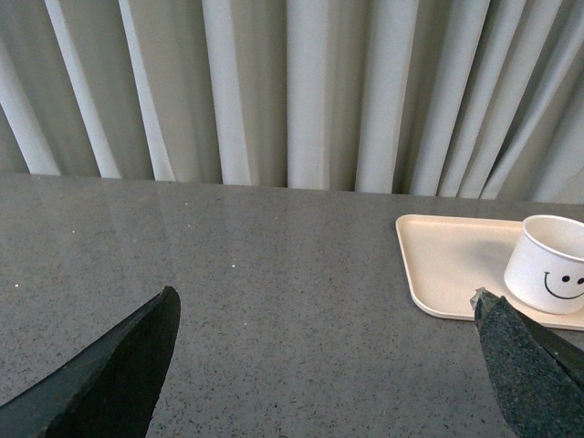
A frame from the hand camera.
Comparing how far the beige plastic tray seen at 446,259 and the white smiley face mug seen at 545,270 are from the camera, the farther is the beige plastic tray.
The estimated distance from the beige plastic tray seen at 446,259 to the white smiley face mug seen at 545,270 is 134 mm.
